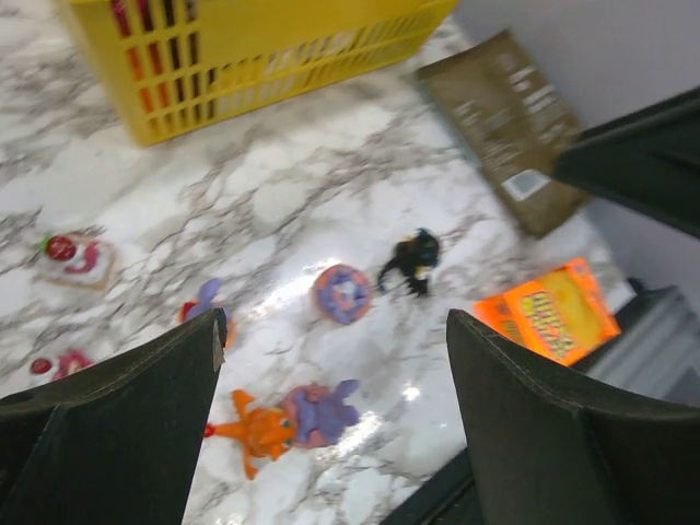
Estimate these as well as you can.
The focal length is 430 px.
Operator: The gripper must shift which way to line up with the orange figurine at (x=264, y=431), left or right? Format: JSON
Robot: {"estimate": "left"}
Operator: Teleop check — nudging the hand 400mm forward, would it still be short of the toy at (x=341, y=289)? Format: JSON
Robot: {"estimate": false}
